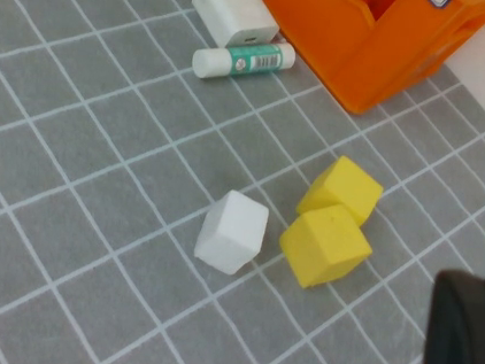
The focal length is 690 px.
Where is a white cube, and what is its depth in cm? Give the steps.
Location: (231, 233)
Edge pixels: (215, 267), (250, 198)
Size in the image = √((250 - 215)² + (267 - 198)²) = 77 px
True size ≈ 4.5 cm
Depth = focal length · true size / size in the image = 690 · 4.5 / 77 = 40.3 cm
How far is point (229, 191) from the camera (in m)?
0.442
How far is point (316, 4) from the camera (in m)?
0.527
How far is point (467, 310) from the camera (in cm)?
10.0
